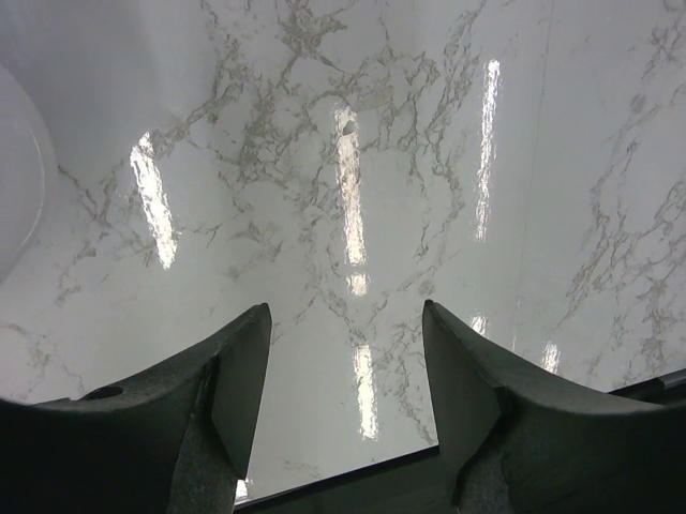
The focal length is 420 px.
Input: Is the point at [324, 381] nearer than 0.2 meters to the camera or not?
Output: no
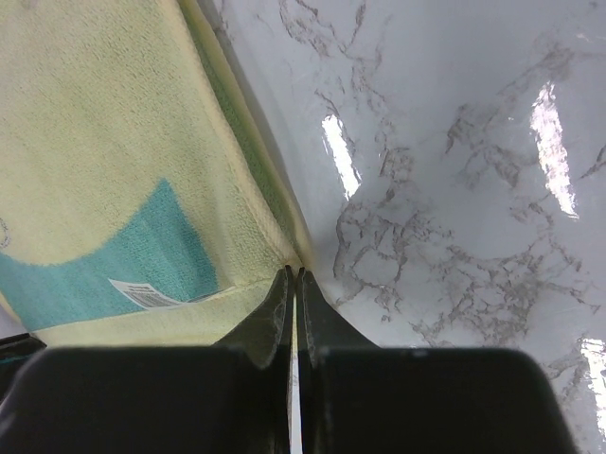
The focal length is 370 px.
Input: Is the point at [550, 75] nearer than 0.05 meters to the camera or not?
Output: no
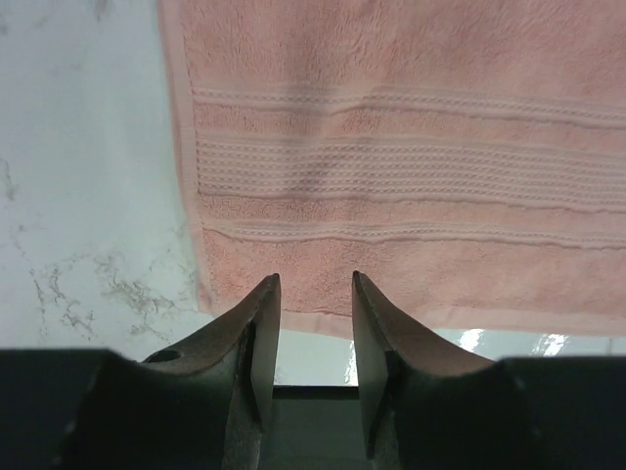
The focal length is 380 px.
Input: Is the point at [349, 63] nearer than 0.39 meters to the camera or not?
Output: yes
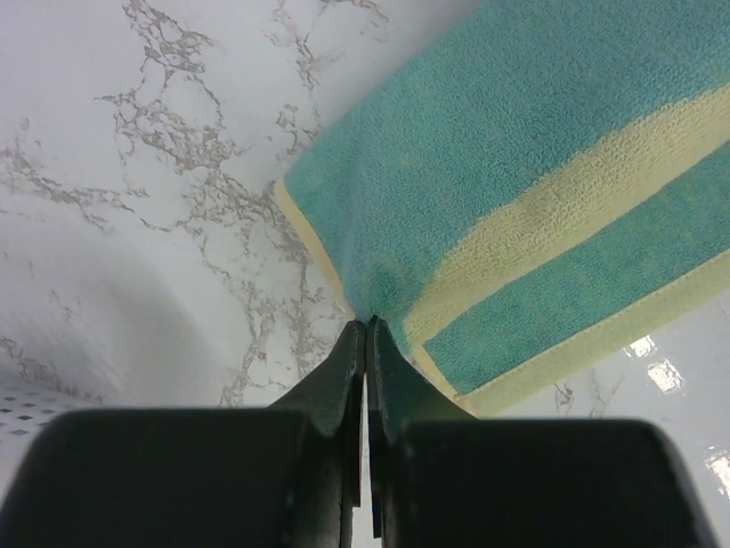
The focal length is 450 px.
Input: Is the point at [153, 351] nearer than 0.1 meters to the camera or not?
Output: no
